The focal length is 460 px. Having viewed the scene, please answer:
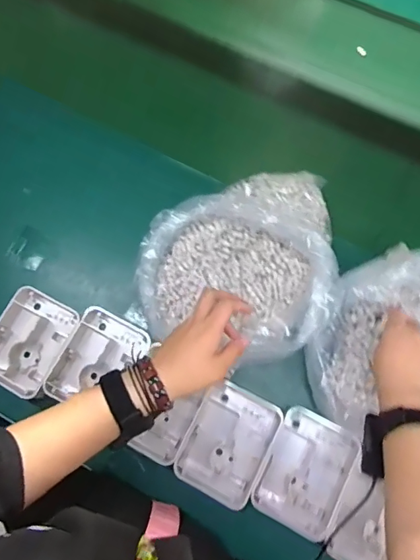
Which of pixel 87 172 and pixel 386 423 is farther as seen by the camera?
pixel 87 172

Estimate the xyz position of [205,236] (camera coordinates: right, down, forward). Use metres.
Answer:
(-0.007, -0.061, 0.650)

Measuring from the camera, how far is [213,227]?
645mm

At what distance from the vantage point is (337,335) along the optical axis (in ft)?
2.057

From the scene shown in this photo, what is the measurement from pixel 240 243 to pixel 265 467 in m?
0.296

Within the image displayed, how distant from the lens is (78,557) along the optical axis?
268 millimetres

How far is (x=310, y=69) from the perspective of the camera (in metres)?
0.853

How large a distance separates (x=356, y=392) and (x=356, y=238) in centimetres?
46.1

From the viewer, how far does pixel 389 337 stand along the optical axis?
0.515m

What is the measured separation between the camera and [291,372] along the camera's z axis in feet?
2.012

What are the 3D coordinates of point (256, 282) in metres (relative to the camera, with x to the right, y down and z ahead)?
(0.063, 0.003, 0.627)

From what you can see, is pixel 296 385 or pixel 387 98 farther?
pixel 387 98

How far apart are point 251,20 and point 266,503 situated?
2.537ft

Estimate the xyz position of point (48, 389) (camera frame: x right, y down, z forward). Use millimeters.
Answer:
(-206, 140, 593)

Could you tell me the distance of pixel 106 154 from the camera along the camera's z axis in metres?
0.822

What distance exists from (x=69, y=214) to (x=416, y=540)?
0.702m

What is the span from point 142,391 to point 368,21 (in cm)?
75.1

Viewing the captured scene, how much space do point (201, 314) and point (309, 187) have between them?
0.287 meters

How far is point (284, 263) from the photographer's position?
622 mm

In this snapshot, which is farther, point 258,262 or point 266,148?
point 266,148

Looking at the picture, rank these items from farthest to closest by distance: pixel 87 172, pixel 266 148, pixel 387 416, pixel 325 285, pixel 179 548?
1. pixel 266 148
2. pixel 87 172
3. pixel 325 285
4. pixel 387 416
5. pixel 179 548

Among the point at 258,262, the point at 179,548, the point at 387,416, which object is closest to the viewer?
the point at 179,548

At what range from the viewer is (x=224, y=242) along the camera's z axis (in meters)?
0.654
